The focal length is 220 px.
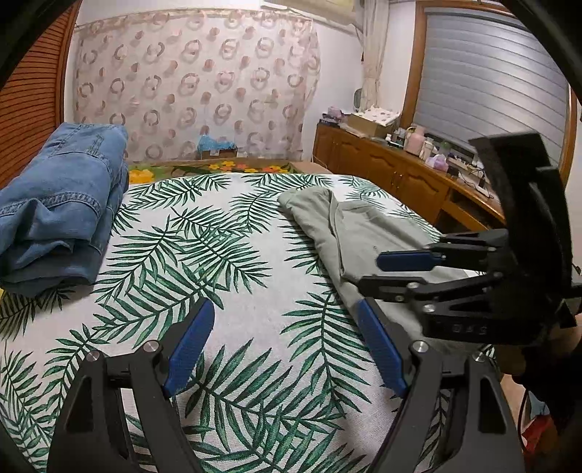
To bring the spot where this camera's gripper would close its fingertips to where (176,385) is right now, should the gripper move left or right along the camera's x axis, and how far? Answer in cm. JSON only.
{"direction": "left", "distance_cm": 4.0}

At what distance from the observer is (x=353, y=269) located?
20.1 centimetres

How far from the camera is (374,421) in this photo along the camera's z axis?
0.340ft

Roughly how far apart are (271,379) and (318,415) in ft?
0.126

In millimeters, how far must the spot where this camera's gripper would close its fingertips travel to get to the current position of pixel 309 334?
46

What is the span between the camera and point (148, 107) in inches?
52.51

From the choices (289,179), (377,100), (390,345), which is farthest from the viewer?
(377,100)

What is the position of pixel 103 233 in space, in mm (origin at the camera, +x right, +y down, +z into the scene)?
(-190, -12, 178)

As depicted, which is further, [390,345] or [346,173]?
[346,173]

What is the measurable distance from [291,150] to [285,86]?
64.7 centimetres

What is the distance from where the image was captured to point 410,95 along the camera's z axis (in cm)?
138.5

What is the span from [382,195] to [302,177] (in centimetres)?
17.0

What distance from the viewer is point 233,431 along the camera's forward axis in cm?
9.3

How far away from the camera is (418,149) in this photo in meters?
1.359

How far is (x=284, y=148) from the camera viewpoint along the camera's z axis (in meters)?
2.020

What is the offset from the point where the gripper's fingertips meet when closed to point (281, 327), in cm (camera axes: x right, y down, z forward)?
(-0.3, 2.6, 2.9)

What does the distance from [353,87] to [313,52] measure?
578mm

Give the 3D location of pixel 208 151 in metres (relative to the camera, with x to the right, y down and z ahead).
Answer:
(-0.622, -0.756, 1.649)

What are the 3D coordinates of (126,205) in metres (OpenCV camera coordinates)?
(-0.229, -0.056, 0.262)

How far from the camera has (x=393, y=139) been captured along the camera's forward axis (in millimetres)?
1559

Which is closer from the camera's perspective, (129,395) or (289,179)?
(129,395)

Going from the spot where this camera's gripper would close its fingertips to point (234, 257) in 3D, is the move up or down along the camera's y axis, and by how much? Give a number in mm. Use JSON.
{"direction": "up", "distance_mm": 22}

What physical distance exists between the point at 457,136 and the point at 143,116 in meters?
2.491

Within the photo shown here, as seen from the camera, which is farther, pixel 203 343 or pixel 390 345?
pixel 203 343

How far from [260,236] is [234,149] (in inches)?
67.32

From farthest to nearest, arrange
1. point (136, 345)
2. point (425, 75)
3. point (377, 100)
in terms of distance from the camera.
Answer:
point (377, 100), point (425, 75), point (136, 345)

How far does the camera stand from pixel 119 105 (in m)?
1.192
